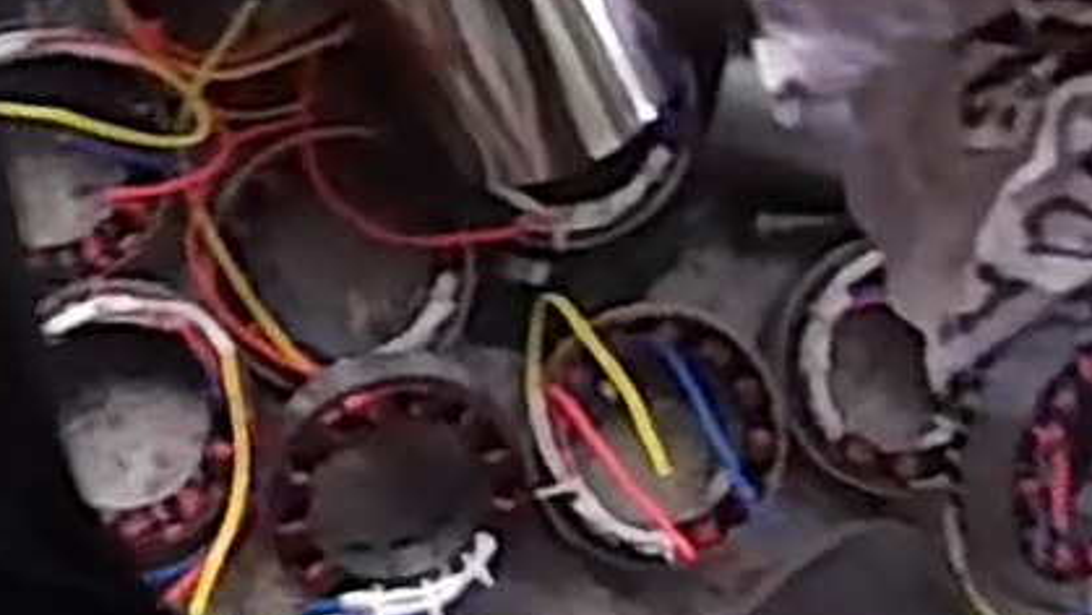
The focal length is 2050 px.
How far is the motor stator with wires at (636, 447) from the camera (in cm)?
88.7
